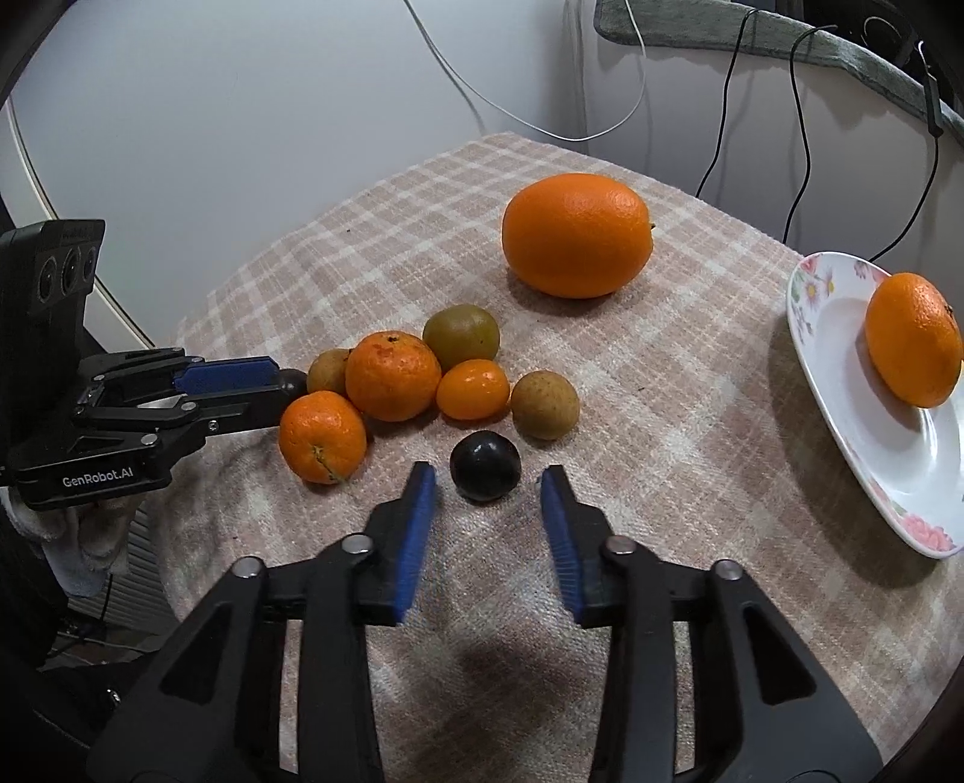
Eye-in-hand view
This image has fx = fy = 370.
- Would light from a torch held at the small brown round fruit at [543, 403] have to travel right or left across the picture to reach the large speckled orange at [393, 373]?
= left
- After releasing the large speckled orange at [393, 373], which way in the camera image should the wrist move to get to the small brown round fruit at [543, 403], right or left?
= right
